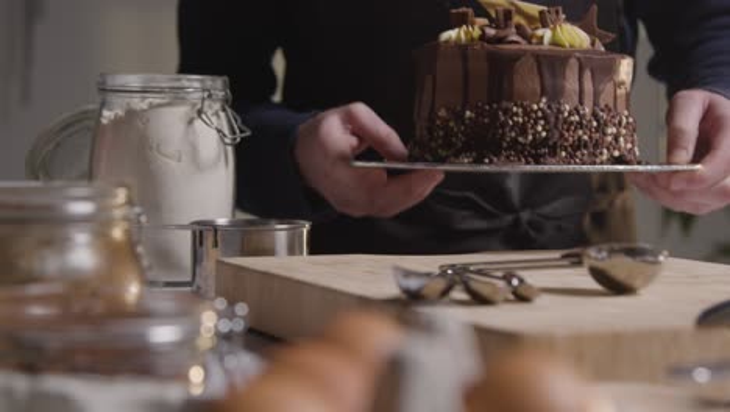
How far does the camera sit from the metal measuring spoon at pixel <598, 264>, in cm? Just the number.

156.3

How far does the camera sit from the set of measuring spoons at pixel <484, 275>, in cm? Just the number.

156.9

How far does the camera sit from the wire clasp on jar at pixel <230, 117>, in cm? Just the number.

188.9

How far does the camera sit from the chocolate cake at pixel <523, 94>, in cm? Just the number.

195.2

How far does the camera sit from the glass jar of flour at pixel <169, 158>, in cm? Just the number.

184.1

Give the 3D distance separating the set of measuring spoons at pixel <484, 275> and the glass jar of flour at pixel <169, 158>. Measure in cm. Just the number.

36.8

